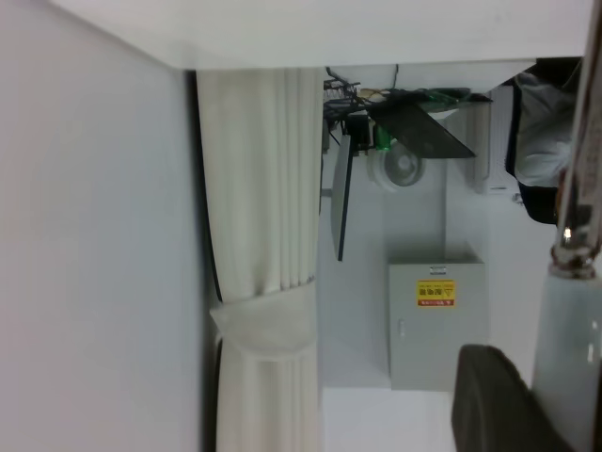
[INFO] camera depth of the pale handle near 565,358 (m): 0.116
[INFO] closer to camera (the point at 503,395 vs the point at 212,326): point at 503,395
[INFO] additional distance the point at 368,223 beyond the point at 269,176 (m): 2.700
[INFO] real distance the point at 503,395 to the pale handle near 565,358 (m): 0.025
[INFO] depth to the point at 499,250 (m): 3.487
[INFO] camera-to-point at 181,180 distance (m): 0.816
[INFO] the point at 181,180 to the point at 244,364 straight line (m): 0.336
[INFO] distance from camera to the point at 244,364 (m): 0.955
